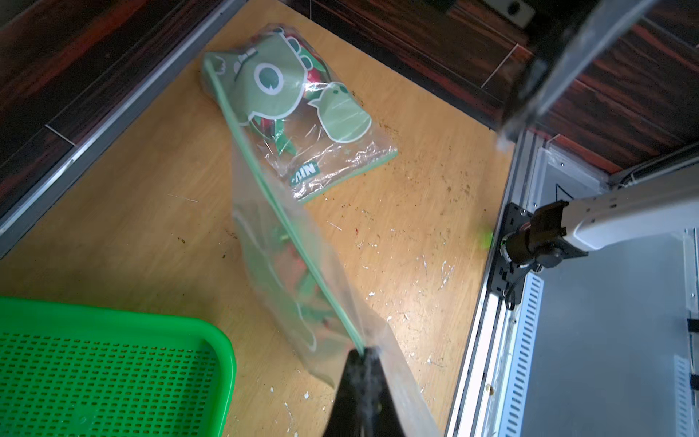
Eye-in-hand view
point column 397, row 165 to point column 182, row 178 depth separation (centimetres) ... 10.4
depth to point column 69, row 333 (centimetres) ... 32.4
range to point column 640, row 384 (centimetres) ... 50.3
point column 114, row 153 observed depth (centimetres) ... 40.5
point column 513, row 170 depth (from camera) (centimetres) ... 58.5
depth at point column 526, row 200 (centimetres) ... 56.9
est. distance point column 640, row 384 to point column 69, row 333 (centimetres) ... 100.0
